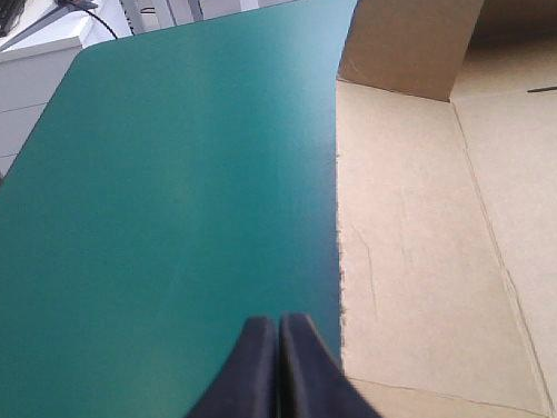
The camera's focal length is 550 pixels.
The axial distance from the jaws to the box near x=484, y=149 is 28.7 centimeters.
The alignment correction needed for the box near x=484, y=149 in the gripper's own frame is 15.5 centimeters to the right and 2.7 centimeters down.
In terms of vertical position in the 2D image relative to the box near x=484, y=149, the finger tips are further down.
